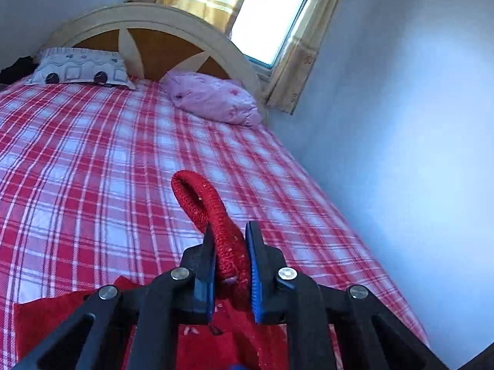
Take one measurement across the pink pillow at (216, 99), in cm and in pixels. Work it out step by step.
True size: about 60.6 cm
Edges: (163, 87), (256, 108)
Size in the image = sqrt((256 - 163)^2 + (108 - 87)^2) = 95 px
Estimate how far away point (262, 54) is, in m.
1.77
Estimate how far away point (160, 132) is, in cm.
90.4
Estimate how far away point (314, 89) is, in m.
1.94
